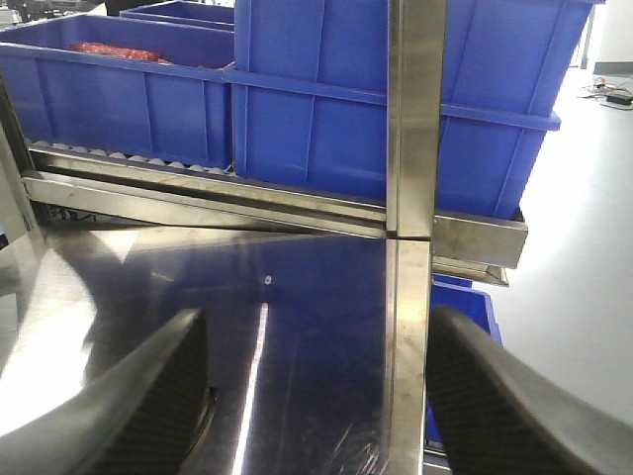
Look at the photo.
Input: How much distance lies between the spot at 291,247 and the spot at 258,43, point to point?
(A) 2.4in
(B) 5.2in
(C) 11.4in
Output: C
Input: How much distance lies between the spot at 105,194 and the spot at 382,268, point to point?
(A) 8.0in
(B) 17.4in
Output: B
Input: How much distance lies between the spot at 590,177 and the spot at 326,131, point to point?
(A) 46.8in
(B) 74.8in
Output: B
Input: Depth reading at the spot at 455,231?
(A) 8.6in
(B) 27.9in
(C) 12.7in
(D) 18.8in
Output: B
